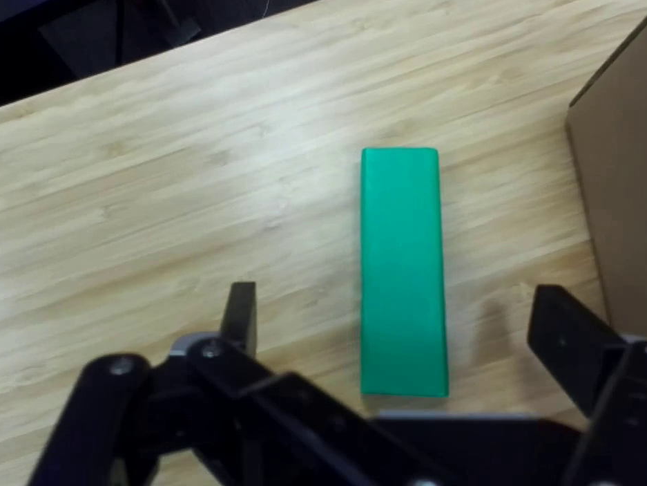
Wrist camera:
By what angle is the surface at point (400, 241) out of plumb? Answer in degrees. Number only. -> 88
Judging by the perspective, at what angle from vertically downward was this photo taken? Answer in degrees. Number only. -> 13
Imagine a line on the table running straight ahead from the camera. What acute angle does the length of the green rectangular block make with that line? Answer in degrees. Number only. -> 6
